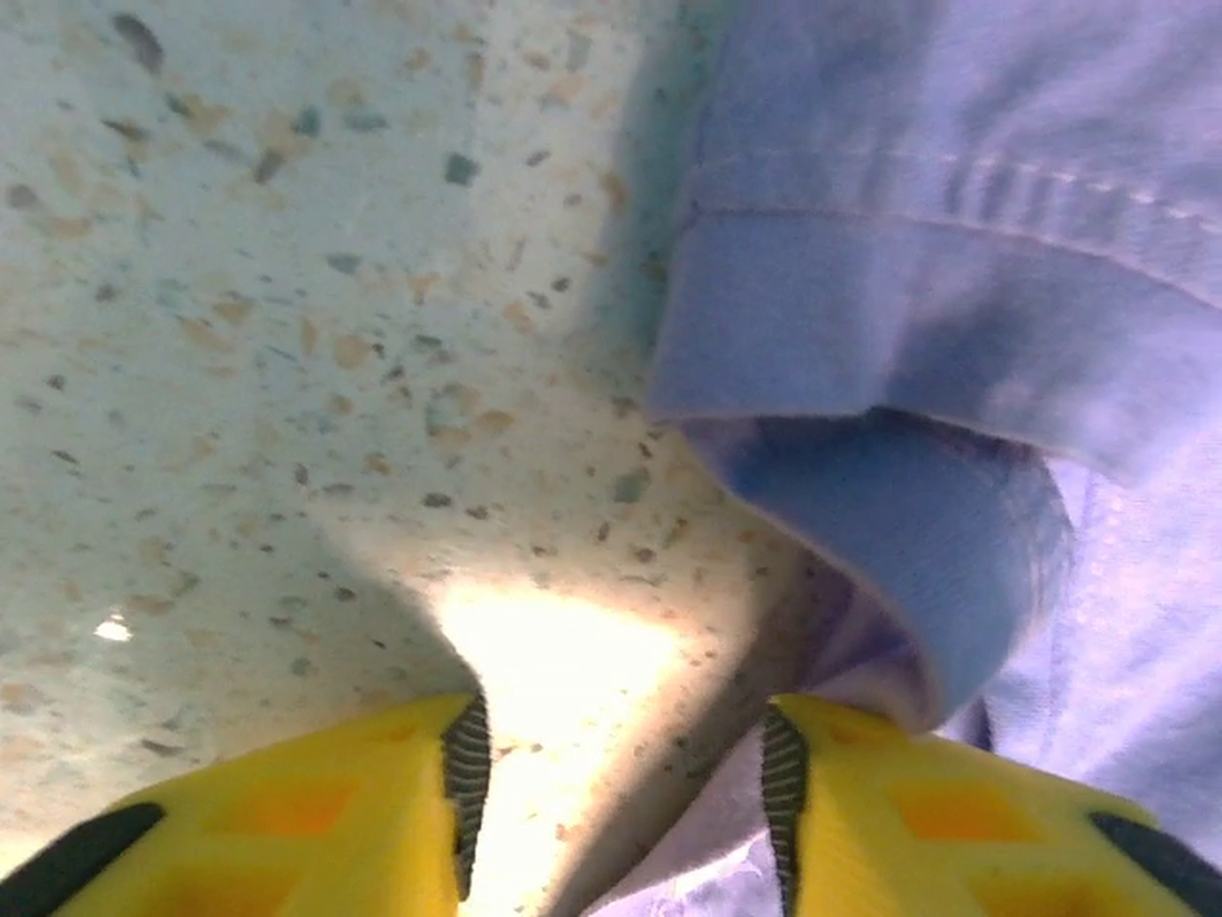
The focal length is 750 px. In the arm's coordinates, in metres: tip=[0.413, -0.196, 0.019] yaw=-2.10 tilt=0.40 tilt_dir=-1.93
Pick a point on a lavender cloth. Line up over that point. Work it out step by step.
Lavender cloth: at (955, 191)
Going straight down, the gripper lands at: (604, 700)
Error right in the picture: about 0.033 m
Error up in the picture: about 0.063 m
Picture right, in the arm's axes = (cos(yaw), sin(yaw)) = (cos(-2.10), sin(-2.10)) = (-0.505, -0.863)
Picture up, in the arm's axes = (-sin(yaw), cos(yaw)) = (0.863, -0.505)
Move = error right * picture right + error up * picture up = 0.033 * (-0.505, -0.863) + 0.063 * (0.863, -0.505) = (0.038, -0.060) m
Goal = tip + move = (0.413, -0.196) + (0.038, -0.060) = (0.451, -0.256) m
Distance to move = sqrt(0.038^2 + (-0.060)^2) = 0.071 m
Lined up already (within 0.02 m)? 0.071 >= 0.02, so no
